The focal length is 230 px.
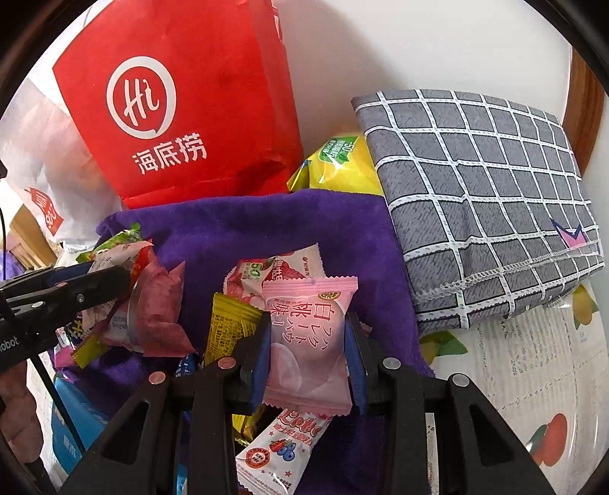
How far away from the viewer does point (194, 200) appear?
0.211 m

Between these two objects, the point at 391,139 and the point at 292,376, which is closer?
the point at 292,376

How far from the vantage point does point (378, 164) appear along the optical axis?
0.174 metres

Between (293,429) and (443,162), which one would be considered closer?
(293,429)

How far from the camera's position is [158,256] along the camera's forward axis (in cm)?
21.6

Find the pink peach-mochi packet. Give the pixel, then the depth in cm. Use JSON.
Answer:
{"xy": [309, 343], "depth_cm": 10.7}

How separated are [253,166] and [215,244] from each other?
82 mm

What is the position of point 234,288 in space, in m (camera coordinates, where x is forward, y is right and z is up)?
(0.165, -0.055, -0.022)

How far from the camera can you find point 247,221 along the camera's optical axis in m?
0.207

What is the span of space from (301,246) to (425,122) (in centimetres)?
17.0

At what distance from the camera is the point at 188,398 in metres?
0.063

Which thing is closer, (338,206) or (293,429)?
(293,429)

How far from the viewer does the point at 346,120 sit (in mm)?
256

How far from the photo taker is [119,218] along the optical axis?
22.6 centimetres

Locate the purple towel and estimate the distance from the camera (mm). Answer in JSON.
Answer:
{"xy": [266, 225], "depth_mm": 204}

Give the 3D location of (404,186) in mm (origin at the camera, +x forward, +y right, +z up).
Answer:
(157, 70, 53)

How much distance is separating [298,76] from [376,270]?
9.48 inches

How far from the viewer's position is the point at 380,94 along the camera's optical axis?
0.190m

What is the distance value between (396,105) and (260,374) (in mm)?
243
